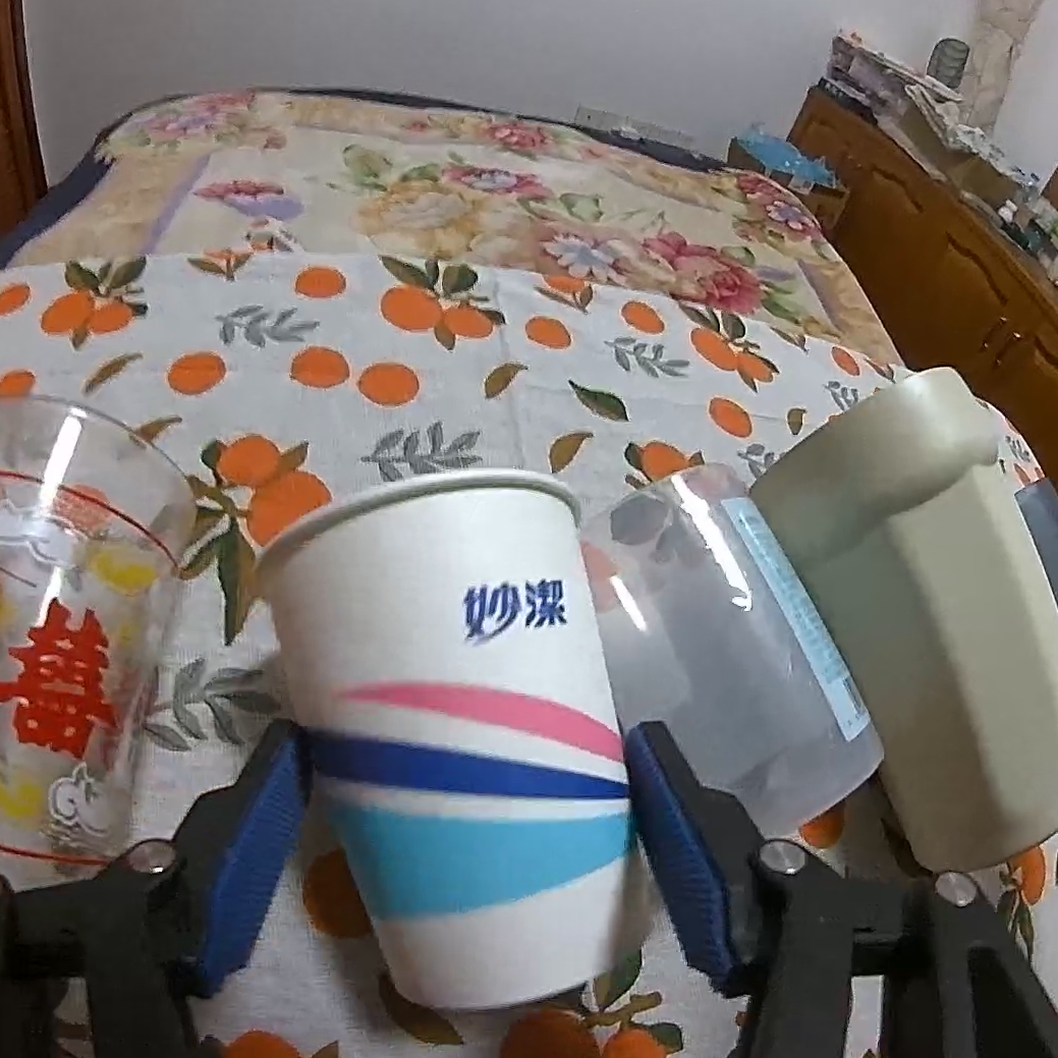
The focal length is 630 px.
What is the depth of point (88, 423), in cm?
10.4
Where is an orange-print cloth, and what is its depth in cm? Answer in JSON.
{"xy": [292, 380], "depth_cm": 19.6}
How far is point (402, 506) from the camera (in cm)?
9.7
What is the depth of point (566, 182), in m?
0.88
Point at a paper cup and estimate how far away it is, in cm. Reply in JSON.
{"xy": [434, 618], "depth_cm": 9.5}
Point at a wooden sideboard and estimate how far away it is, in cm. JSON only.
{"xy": [954, 292], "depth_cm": 110.0}
